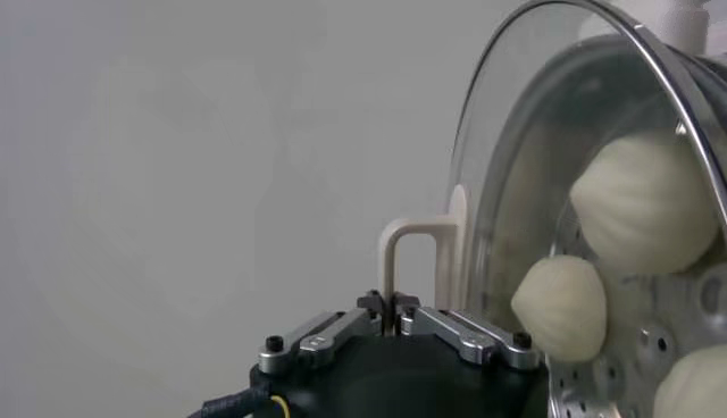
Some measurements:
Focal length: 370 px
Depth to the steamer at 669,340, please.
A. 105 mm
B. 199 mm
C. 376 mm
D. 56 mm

B.

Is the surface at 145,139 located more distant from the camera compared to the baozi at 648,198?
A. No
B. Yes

B.

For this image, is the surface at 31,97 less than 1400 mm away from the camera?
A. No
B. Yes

B.

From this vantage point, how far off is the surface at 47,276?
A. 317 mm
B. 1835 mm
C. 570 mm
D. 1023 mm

C.

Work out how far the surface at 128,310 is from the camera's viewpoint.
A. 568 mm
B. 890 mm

A.

